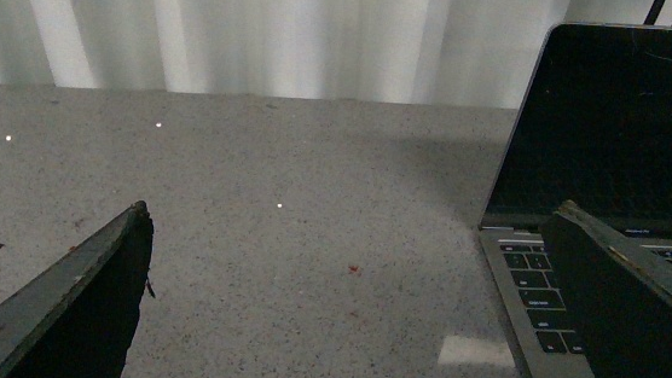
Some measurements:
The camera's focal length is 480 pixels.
Would the hand remain short of the laptop at [596, 149] following a 50 centimetres forward move along its axis? Answer yes or no.
no

Which way is the laptop at [596, 149] from the gripper, left or right?
right

